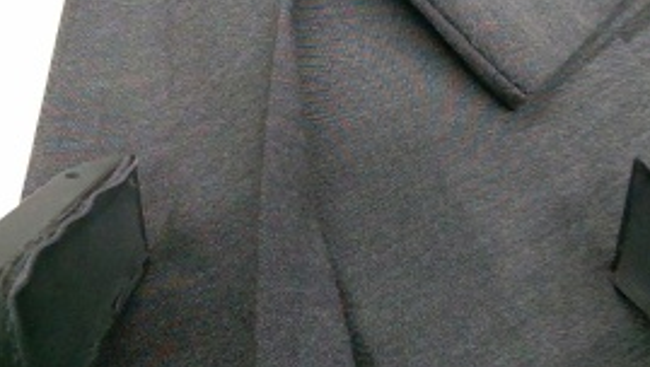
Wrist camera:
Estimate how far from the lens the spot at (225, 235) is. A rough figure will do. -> 10 cm
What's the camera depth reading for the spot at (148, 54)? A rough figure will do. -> 12 cm
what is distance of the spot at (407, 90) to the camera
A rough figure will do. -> 12 cm
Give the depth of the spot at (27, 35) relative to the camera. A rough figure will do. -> 12 cm
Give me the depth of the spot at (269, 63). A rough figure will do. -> 12 cm
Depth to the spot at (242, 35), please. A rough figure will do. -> 12 cm
